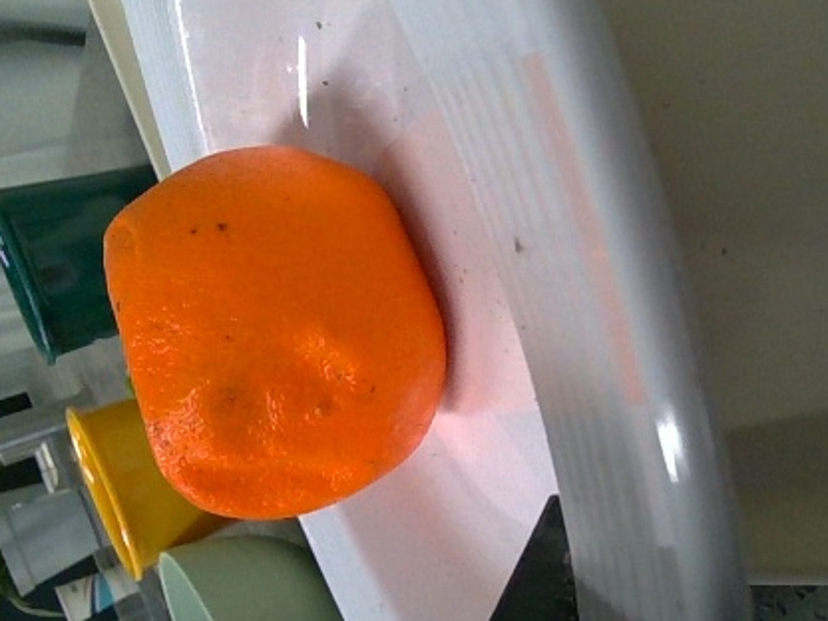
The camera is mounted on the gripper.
If I'm looking through this camera, how far away is the plate? Report lengths in centimetres.
5.8
How wide do my fingers need to spread to hold the orange? Report lengths in centimetres.
5.5
Find the distance between the orange @ (273, 333) and the plate @ (576, 251). Report lengths in centimetres.
8.8
